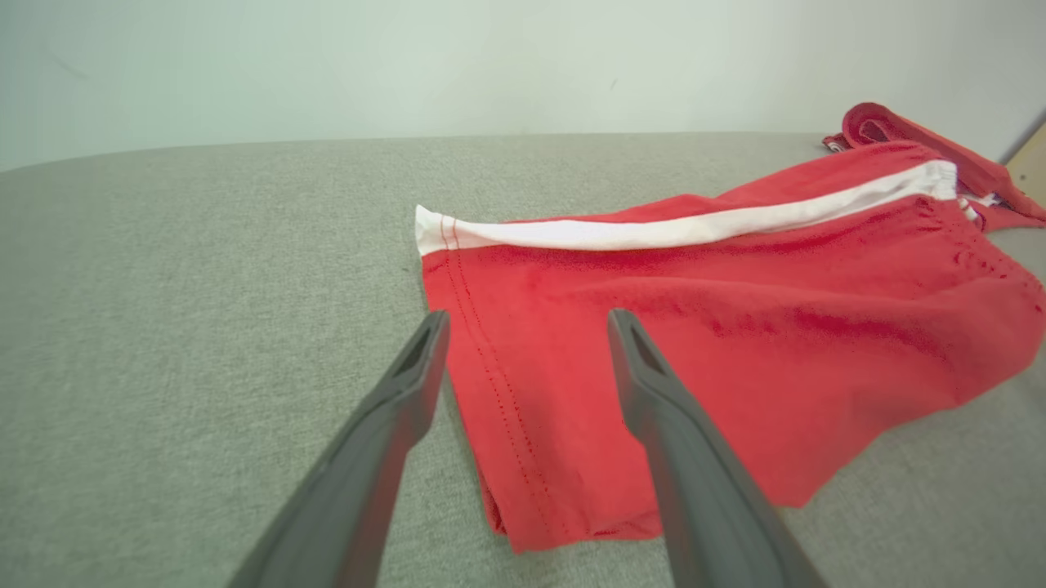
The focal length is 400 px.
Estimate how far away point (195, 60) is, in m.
0.35
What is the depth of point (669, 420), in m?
0.07
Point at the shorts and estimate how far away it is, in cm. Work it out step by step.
Pixel: (695, 327)
Endpoints: (721, 194), (794, 507)
Size in the image = sqrt((794 - 721)^2 + (507 - 194)^2) = 321 px
Actual size ≈ 14.6 cm
Depth = focal length * actual size / size in the image = 400 * 14.6 / 321 = 18.2 cm
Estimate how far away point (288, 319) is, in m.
0.16
